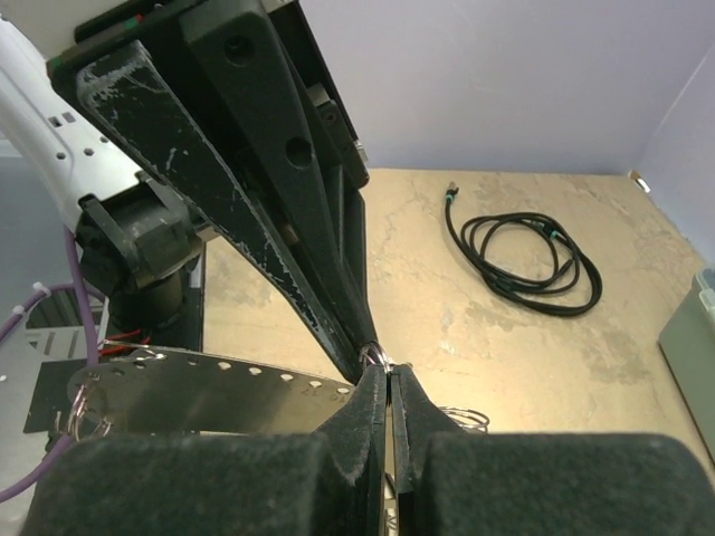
Compare the depth of the spot at pixel (x=210, y=44) and the spot at pixel (x=615, y=262); which is closer to the camera? Answer in JSON.
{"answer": "spot at pixel (x=210, y=44)"}
how far the spot at pixel (x=615, y=262) from the spot at pixel (x=564, y=295)
(Unit: m) Answer in JSON.
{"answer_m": 0.125}
What's the camera's distance to the spot at pixel (x=218, y=334), in m? Answer in JSON.
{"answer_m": 0.494}
What distance separates the spot at pixel (x=24, y=494) from the spot at pixel (x=361, y=158), in m? Answer in JSON.
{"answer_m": 0.361}
The spot at pixel (x=564, y=295) — depth, in m? Answer in JSON.
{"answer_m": 0.596}
